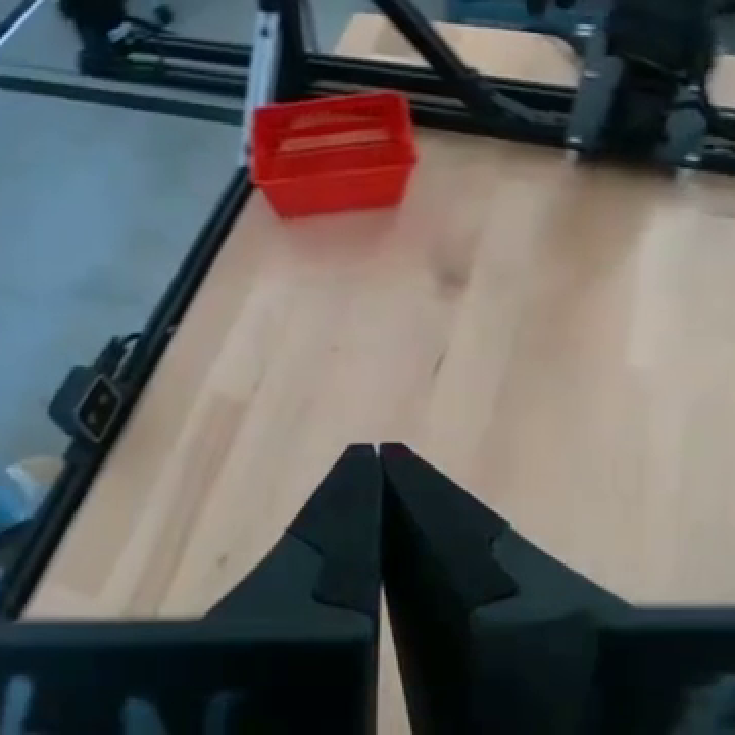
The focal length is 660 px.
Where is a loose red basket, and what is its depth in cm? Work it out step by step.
Location: (331, 150)
Opposite edges: (326, 99), (338, 212)
Span in the image = √((338 - 326)² + (212 - 99)²) = 114 px
Physical span ≈ 12.0 cm
Depth = focal length · physical span / span in the image = 660 · 12.0 / 114 = 69.5 cm
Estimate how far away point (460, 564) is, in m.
0.067
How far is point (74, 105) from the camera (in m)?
2.287
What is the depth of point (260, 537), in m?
0.493
